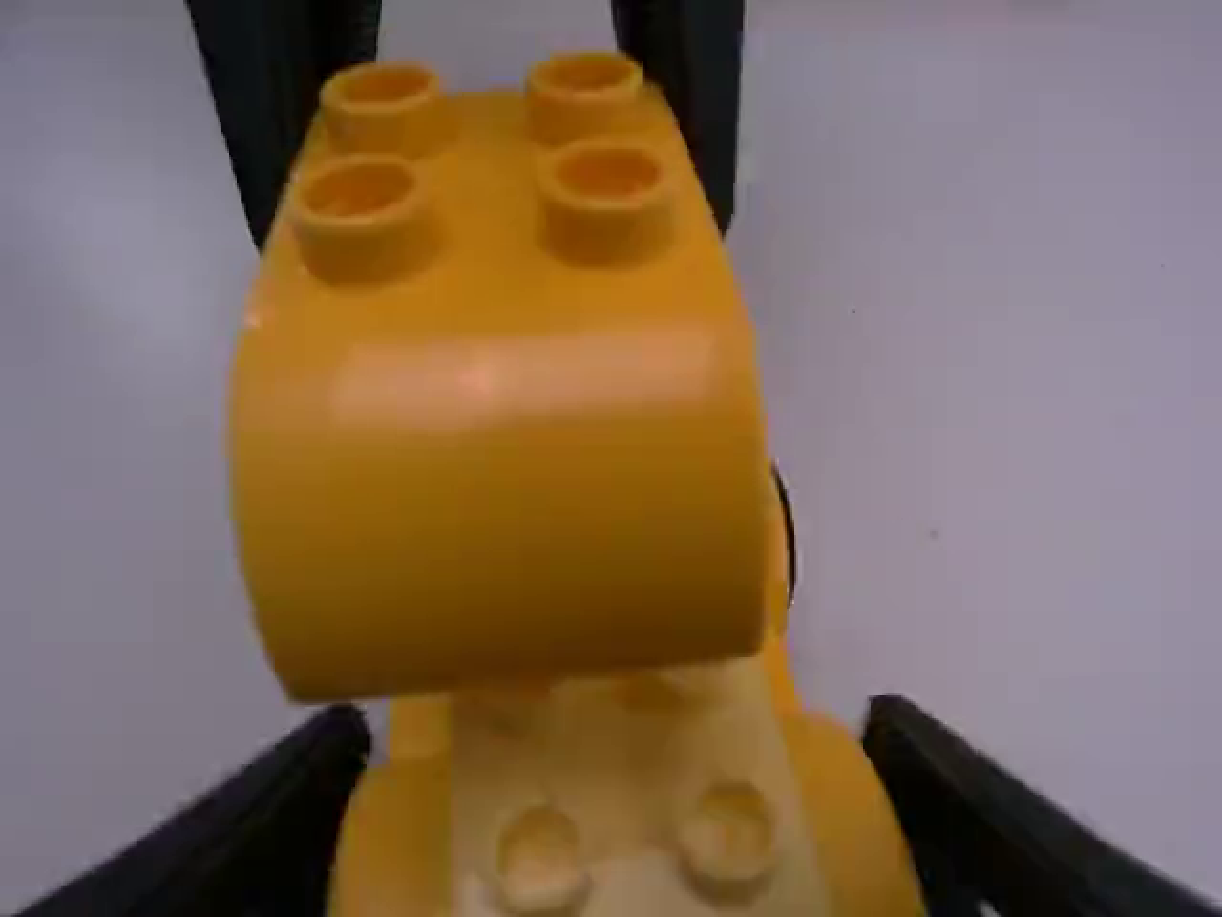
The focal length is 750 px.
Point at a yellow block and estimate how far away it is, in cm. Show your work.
Pixel: (499, 457)
Endpoints: (232, 396), (752, 338)
Size in the image = sqrt((752 - 232)^2 + (396 - 338)^2) = 523 px
Real size ≈ 3.2 cm
Depth = focal length * real size / size in the image = 750 * 3.2 / 523 = 4.6 cm
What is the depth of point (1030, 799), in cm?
6.6
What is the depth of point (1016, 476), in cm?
14.8
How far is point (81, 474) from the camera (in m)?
0.14
